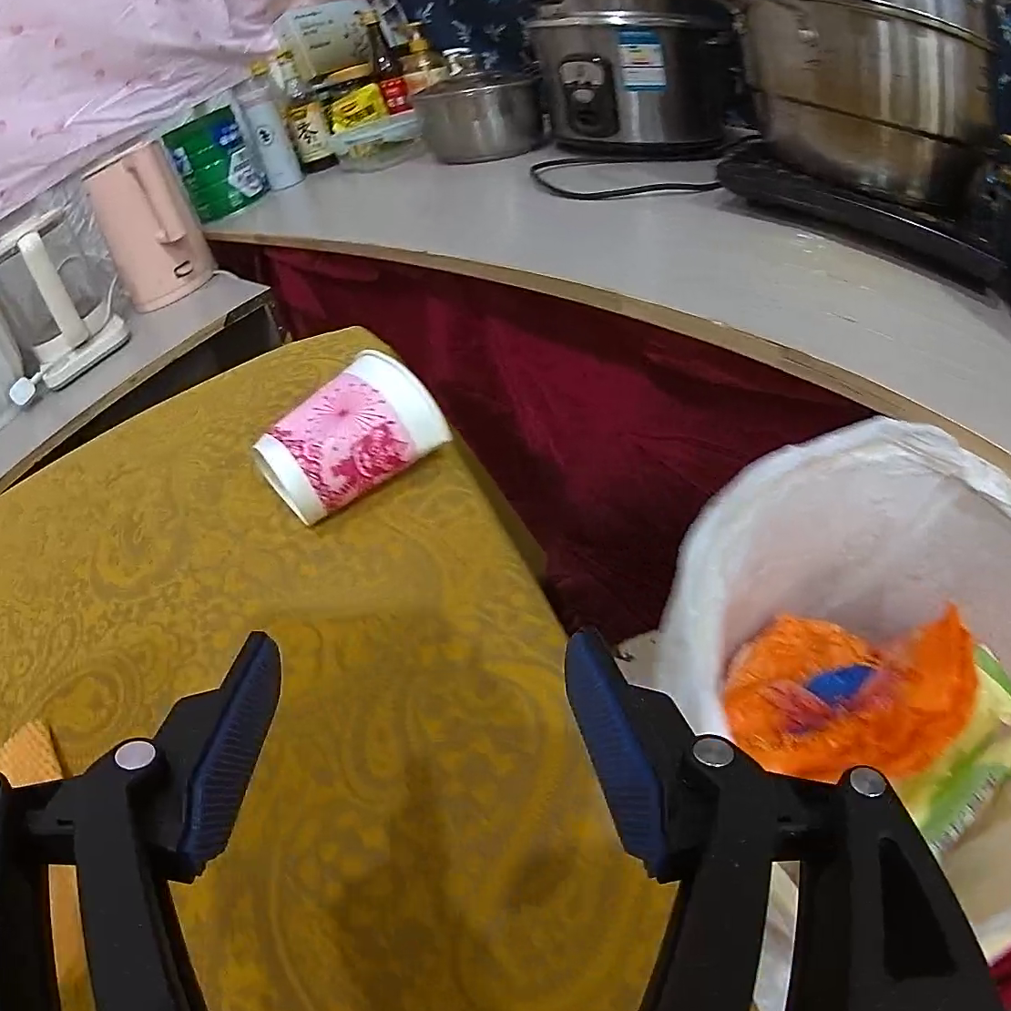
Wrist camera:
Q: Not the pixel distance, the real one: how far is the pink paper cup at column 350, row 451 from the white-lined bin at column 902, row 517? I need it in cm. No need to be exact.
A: 31cm.
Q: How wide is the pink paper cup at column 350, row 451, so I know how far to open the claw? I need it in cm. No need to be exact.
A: 6cm.
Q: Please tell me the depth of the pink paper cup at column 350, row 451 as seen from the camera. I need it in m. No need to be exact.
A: 0.27m.
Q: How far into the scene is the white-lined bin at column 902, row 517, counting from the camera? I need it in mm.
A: 229mm.
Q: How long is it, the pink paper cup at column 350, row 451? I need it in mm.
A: 91mm.
